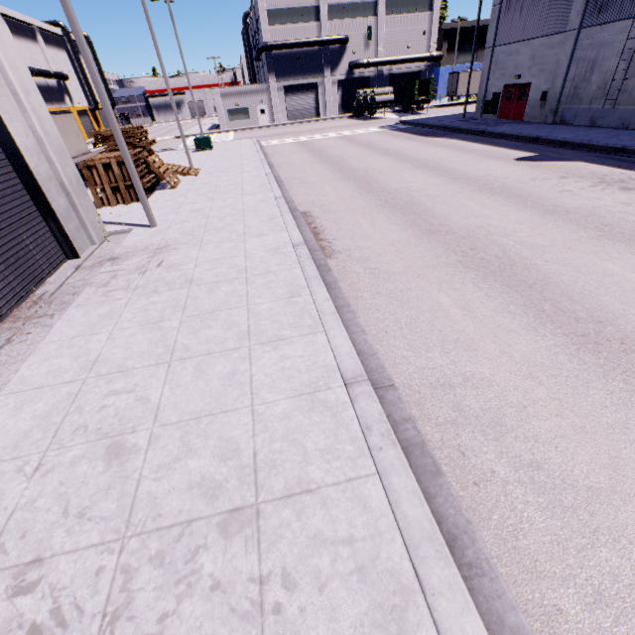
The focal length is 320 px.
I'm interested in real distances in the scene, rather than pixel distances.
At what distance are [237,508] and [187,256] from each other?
6.92 meters

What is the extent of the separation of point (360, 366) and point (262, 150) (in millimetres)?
26072

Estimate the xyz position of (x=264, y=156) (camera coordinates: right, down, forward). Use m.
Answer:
(-3.85, -11.69, 23.02)

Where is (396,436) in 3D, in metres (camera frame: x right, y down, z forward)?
(0.95, 1.42, 3.80)

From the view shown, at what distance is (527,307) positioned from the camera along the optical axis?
5.75 metres

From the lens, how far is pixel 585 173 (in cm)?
1234

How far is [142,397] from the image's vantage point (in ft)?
14.5

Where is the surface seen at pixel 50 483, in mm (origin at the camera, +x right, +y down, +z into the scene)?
(-2948, 1832, 3500)

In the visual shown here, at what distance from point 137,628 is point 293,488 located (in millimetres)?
1529

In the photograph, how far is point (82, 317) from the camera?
6.37 metres

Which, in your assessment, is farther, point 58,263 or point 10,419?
point 58,263

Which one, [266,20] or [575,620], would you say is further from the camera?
[266,20]

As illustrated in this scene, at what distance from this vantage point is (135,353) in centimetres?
525

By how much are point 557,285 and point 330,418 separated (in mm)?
5445

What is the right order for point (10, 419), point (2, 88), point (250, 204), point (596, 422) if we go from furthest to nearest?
point (250, 204)
point (2, 88)
point (10, 419)
point (596, 422)

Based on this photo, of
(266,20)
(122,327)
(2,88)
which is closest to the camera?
(122,327)

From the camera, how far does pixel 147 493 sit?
3.31 meters

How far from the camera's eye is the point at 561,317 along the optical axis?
17.8 feet

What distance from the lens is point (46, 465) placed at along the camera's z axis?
369cm

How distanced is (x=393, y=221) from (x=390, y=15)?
51628mm

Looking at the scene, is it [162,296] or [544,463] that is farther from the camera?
[162,296]

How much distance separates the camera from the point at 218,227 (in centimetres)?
1016

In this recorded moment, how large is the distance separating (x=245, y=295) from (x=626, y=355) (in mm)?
6320
